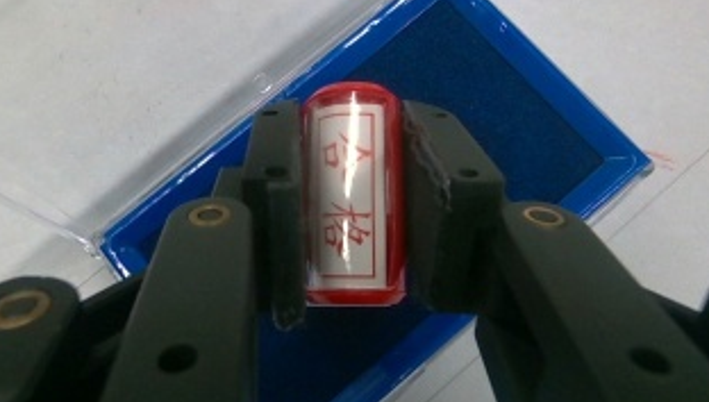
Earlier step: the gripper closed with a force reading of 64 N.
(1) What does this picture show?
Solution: A dark gripper holds a red object with a white label bearing red characters over an open blue case on a pale surface.
(2) Depth estimate for the red stamp located at (351,196), please. Use a full sentence.
Solution: The camera sees the red stamp located at (351,196) at a depth of 102 mm.
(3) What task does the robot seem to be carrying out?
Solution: Pressing a stamp onto an ink pad
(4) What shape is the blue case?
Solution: The blue case is rectangular.
(5) Order the spot at pixel (687,14) and the spot at pixel (214,375) by distance to the camera: which is closest? Use a full sentence.
Solution: Of the spot at pixel (687,14) and the spot at pixel (214,375), the one in front from the camera's view is the spot at pixel (214,375).
(6) Camera-wise, the spot at pixel (248,73) or the spot at pixel (232,225), which is closer? Use a full sentence.
Solution: Checking the spot at pixel (248,73) against the spot at pixel (232,225), the one with less depth is the spot at pixel (232,225).
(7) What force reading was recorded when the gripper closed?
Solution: The force reading was 64 N.
